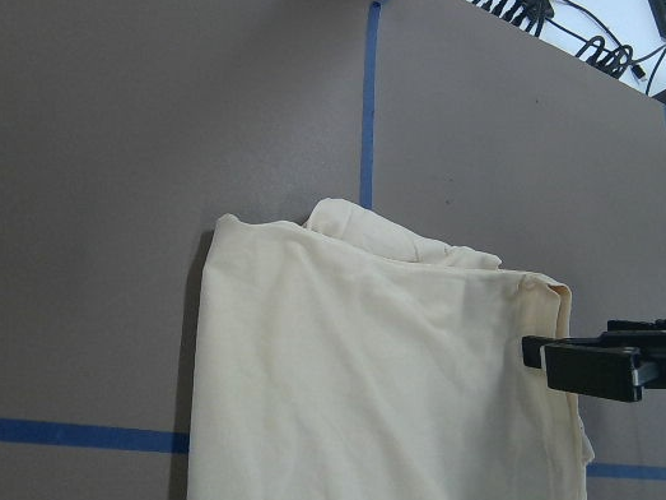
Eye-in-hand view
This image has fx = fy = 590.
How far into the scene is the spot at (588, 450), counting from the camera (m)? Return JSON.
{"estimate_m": 0.430}
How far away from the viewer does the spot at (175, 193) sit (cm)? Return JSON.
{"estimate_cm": 34.0}
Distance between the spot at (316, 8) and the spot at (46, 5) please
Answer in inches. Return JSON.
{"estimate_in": 7.3}
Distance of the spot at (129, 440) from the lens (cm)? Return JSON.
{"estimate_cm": 29.2}
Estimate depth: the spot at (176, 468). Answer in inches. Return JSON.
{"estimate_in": 11.8}
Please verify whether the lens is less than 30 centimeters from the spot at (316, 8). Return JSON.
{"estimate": false}
